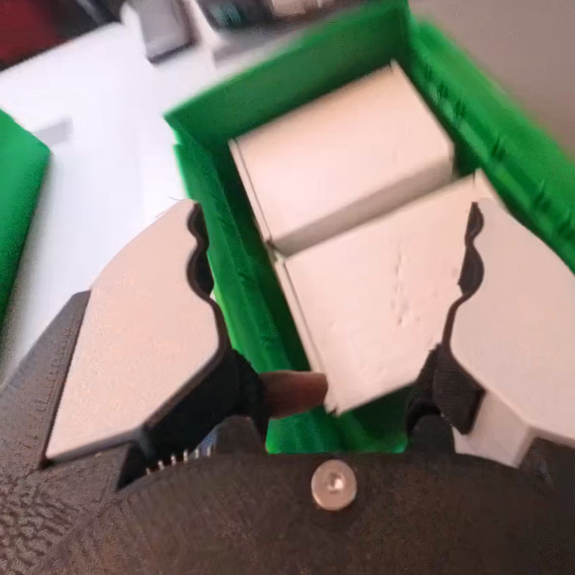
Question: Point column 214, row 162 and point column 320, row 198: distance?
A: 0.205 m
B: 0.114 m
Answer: B

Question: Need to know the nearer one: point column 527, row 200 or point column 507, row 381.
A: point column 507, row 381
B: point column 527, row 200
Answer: A

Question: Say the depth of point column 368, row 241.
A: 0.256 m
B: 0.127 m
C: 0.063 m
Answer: A

